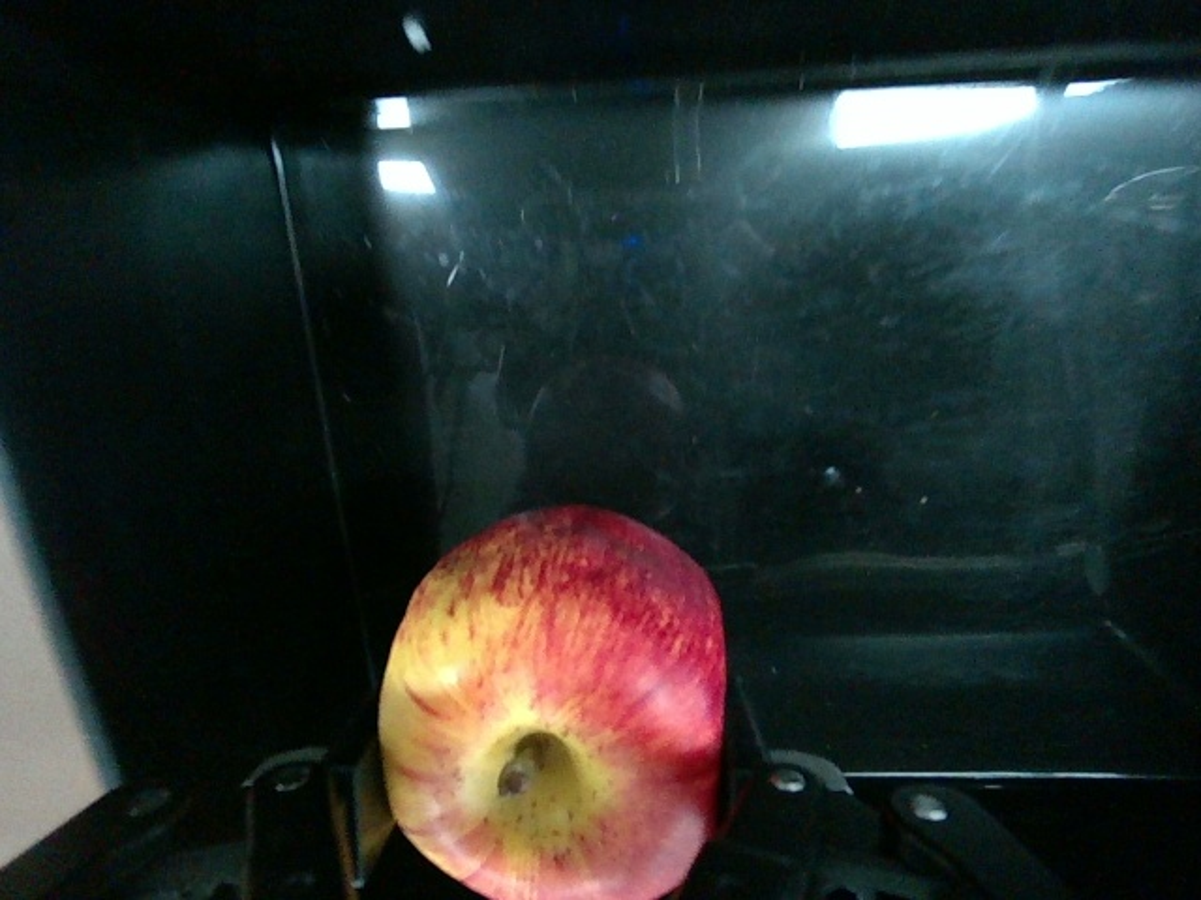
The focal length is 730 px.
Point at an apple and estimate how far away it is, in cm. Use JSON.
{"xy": [554, 698], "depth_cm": 11.6}
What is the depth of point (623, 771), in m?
0.117
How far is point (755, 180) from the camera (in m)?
0.186
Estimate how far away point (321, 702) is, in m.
0.214
